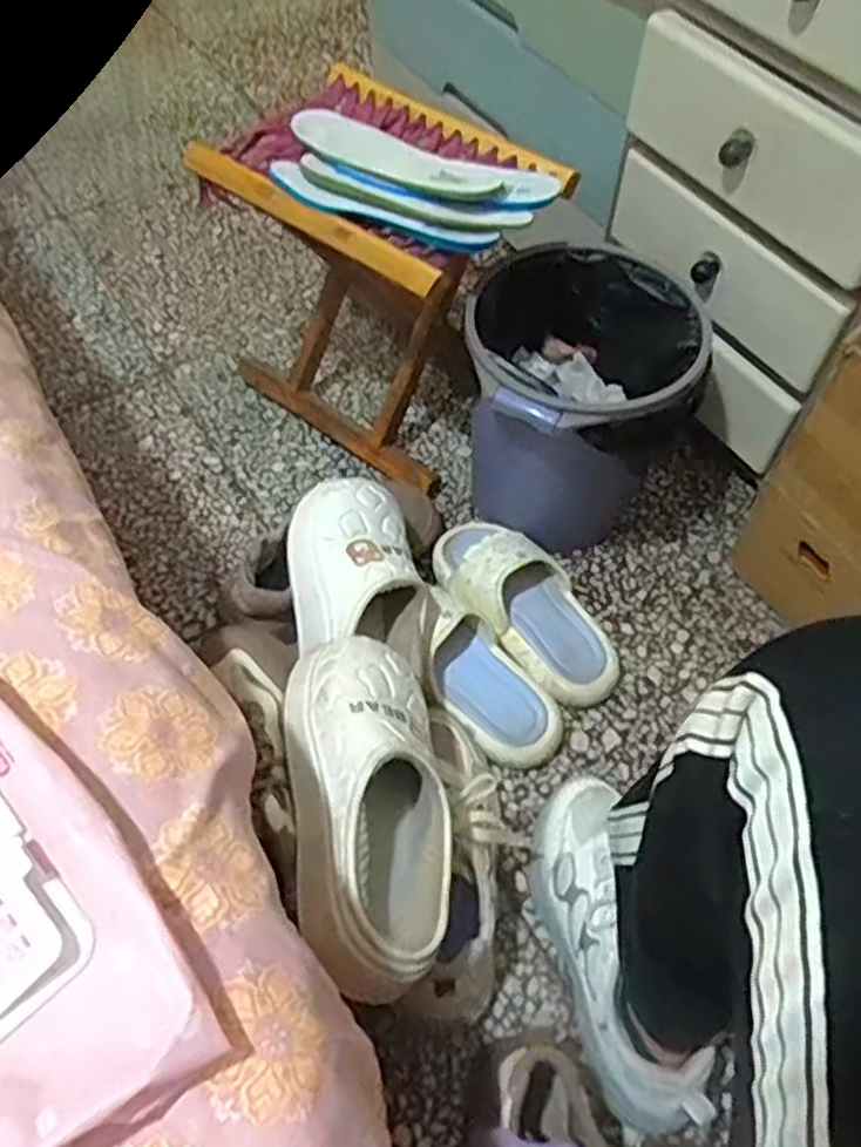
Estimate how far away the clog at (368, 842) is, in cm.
57.2
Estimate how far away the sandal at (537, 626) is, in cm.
83.4
